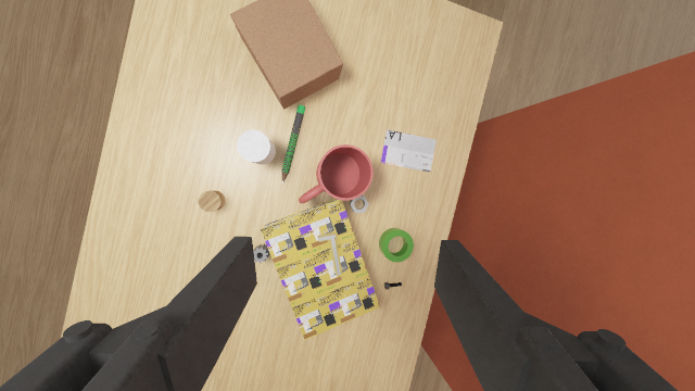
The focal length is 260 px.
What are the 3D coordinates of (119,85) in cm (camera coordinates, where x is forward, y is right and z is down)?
(35.1, -31.0, -15.0)

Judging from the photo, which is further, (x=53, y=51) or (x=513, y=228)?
(x=53, y=51)

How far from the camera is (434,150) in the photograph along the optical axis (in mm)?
426

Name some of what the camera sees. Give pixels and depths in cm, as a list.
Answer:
- book (315, 267): 37.3 cm
- marker (292, 141): 37.9 cm
- gear (260, 255): 38.2 cm
- mug (342, 174): 40.1 cm
- nut (363, 207): 40.1 cm
- hex key (333, 250): 36.6 cm

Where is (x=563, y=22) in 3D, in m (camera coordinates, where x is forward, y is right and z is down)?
(1.334, 1.115, -0.896)

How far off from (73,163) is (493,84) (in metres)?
1.91

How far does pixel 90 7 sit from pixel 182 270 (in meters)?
1.32

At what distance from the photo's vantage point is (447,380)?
77.3 cm

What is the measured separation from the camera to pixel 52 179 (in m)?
1.03

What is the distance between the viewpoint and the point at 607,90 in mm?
523

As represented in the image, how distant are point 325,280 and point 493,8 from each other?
5.155 ft

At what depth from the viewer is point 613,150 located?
489mm

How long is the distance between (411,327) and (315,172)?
307 mm

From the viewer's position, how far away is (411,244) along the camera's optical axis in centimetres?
40.9

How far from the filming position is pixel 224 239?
1.260 ft

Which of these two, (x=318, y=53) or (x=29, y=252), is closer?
(x=318, y=53)

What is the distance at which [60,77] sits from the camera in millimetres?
1016

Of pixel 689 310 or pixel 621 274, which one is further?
pixel 621 274
